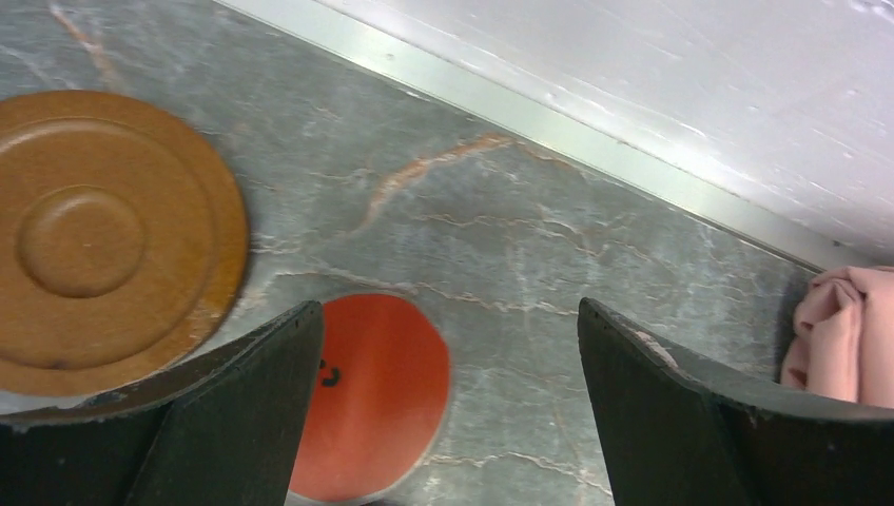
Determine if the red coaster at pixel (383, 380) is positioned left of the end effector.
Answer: Yes
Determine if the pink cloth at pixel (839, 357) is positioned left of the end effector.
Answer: No
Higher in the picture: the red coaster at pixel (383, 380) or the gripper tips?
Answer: The gripper tips
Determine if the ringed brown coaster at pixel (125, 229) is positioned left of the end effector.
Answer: Yes
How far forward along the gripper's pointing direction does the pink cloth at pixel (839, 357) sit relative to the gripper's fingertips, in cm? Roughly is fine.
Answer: 1 centimetre
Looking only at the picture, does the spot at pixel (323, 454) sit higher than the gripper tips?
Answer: No
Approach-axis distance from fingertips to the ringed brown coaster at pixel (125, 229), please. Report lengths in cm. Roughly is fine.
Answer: 3 centimetres
